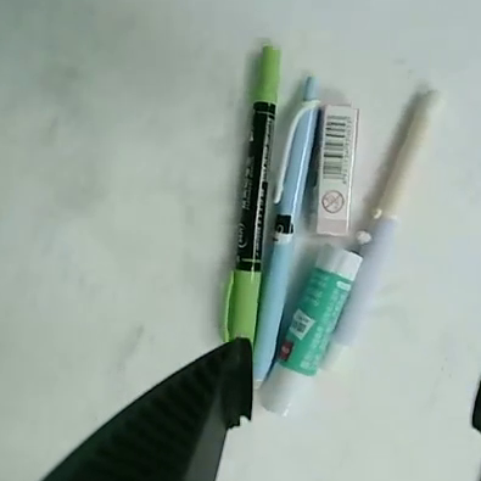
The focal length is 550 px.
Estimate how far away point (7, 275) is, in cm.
23.9
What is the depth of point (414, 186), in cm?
26.8
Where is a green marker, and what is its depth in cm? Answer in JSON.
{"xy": [244, 286], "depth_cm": 24.9}
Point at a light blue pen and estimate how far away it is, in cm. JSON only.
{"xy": [290, 189], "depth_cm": 25.3}
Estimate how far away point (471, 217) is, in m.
0.275
